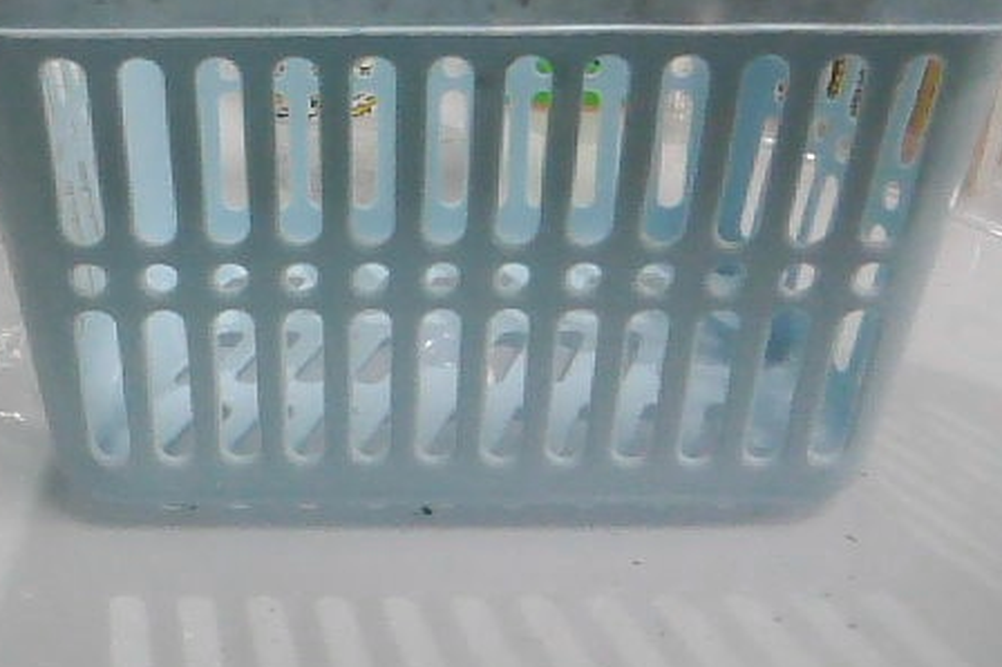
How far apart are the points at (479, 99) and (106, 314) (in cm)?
11.7
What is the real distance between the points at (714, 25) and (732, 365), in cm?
11.2
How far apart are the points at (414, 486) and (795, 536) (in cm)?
11.7
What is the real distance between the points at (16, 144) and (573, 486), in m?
0.187
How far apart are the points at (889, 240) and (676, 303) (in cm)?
5.8
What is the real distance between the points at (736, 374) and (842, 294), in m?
0.036
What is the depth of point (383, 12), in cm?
24.2
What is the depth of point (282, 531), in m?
0.340
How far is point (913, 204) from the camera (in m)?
0.288
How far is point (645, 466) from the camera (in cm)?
32.6
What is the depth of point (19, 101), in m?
0.275
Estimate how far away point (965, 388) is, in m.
0.404
